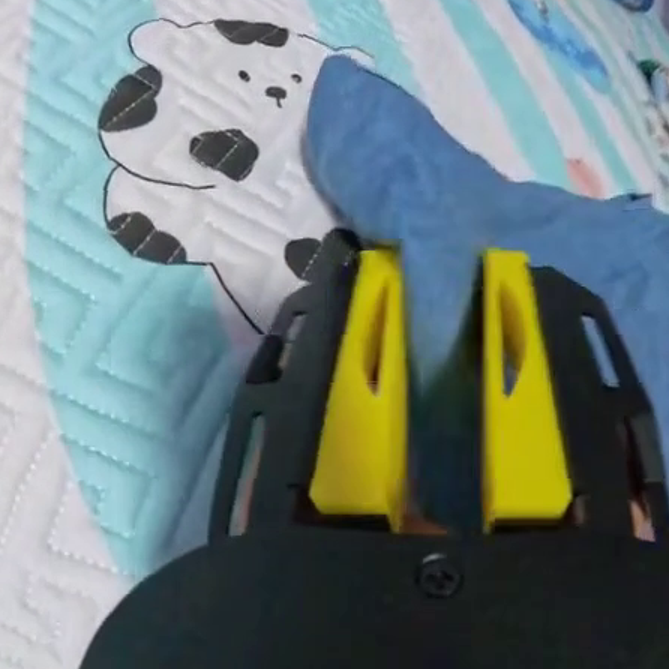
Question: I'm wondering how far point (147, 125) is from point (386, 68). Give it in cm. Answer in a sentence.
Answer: It comes to 16.5 cm.

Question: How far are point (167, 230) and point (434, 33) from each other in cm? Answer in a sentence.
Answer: That's roughly 27.2 cm.

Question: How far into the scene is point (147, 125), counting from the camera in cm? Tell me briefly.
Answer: Estimated at 16.7 cm.

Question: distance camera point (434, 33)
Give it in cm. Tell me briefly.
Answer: Estimated at 27.9 cm.

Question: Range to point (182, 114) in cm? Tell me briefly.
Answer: Around 17.6 cm.

